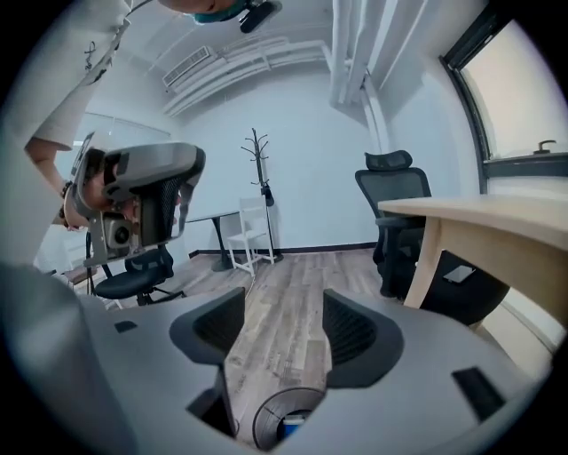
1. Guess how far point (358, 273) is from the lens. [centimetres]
Around 122.9 centimetres.
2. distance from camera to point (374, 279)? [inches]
Maybe 42.4 inches.
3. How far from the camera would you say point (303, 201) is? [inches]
69.9 inches.
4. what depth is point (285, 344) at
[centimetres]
The depth is 63.9 centimetres.
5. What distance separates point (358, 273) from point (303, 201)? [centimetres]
~110.9 centimetres
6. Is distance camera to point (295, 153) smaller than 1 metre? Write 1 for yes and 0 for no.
0
